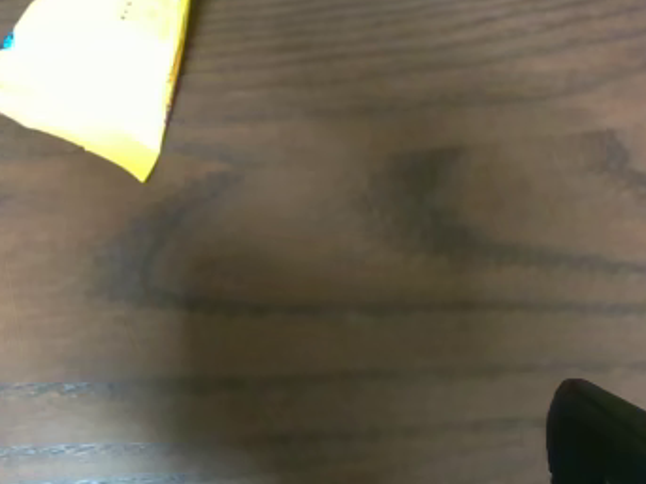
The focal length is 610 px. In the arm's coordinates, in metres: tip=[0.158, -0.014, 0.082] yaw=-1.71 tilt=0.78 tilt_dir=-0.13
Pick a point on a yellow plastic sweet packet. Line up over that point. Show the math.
Yellow plastic sweet packet: at (80, 76)
Going straight down, the gripper lands at: (241, 432)
Error right in the picture ≈ -0.054 m
Error up in the picture ≈ 0.112 m
Picture right, in the arm's axes = (cos(yaw), sin(yaw)) = (cos(-1.71), sin(-1.71)) = (-0.139, -0.990)
Picture up, in the arm's axes = (-sin(yaw), cos(yaw)) = (0.990, -0.139)
Move = error right * picture right + error up * picture up = -0.054 * (-0.139, -0.990) + 0.112 * (0.990, -0.139) = (0.118, 0.038) m
Goal = tip + move = (0.158, -0.014) + (0.118, 0.038) = (0.276, 0.024) m
Distance to move = sqrt(0.118^2 + 0.038^2) = 0.124 m
Lined up before moving (within 0.02 m)? 0.124 >= 0.02, so no
